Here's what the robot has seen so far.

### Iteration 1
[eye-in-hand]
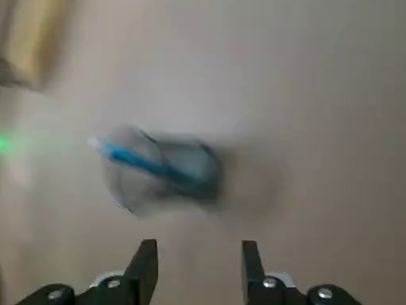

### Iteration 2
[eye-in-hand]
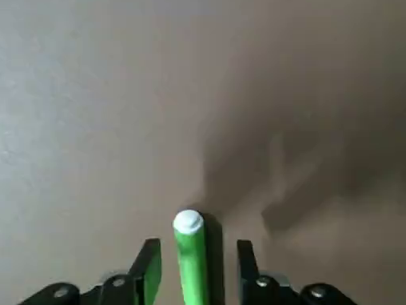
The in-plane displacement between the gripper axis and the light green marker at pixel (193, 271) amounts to 0.2 inches left and 0.6 inches down.
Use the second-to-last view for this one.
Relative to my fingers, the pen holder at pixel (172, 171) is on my left.
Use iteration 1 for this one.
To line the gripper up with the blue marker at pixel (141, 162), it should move 3.2 inches left and 0.4 inches up.
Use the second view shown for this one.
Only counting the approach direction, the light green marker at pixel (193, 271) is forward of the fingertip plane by 0.4 inches.
